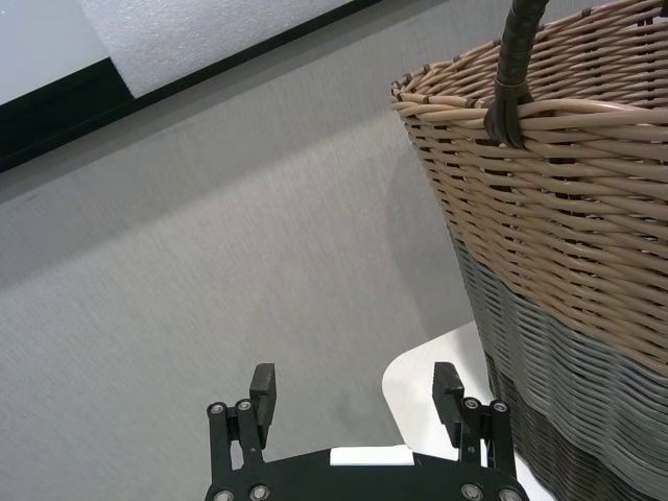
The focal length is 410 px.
Q1. Let me know the depth of pixel column 181, row 360. (in centimeters) Leave out the unit.
A1. 60.0

Q2. How far does pixel column 150, row 414 lie from the point of view of this shot (centimeters)? Leave out the unit.
A2. 62.6

Q3. Based on this photo, what's the distance between pixel column 181, row 360 and pixel column 150, row 414 (centimeters)? Leave out the unit.
A3. 11.0

Q4. What's the camera depth reading for pixel column 200, row 230 (centimeters)? Leave out the unit.
A4. 52.5

Q5. In the actual world, pixel column 556, row 391 is how far from pixel column 200, row 230 (centimeters)? Leave out the unit.
A5. 42.4

Q6. Farther one, pixel column 556, row 391 or pixel column 238, row 340?
A6. pixel column 238, row 340

Q7. How much distance separates the camera from pixel column 352, row 206 (centimeters)? Leave out the unit.
A7. 55.8

Q8. What is the depth value of pixel column 65, row 472 (centimeters)? Leave out the unit.
A8. 62.4

